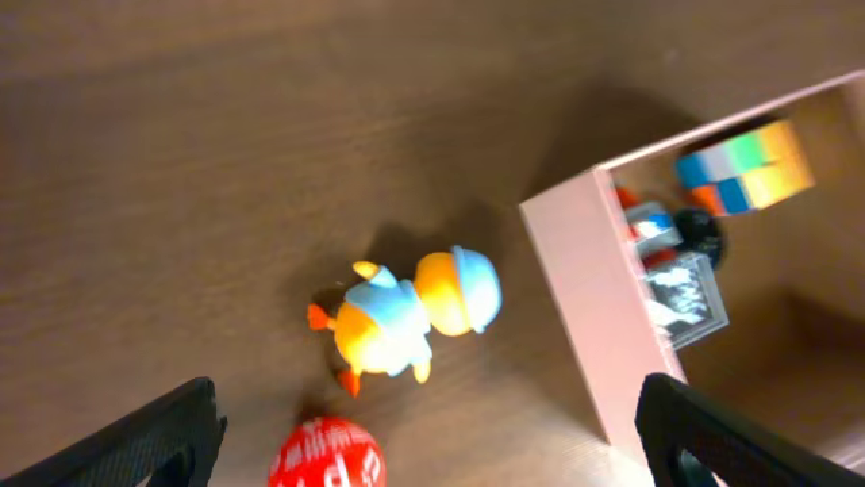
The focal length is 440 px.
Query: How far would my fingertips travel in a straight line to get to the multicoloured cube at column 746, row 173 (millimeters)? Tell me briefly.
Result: 294 mm, roughly.
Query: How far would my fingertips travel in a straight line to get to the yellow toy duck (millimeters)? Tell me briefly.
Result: 159 mm, roughly.
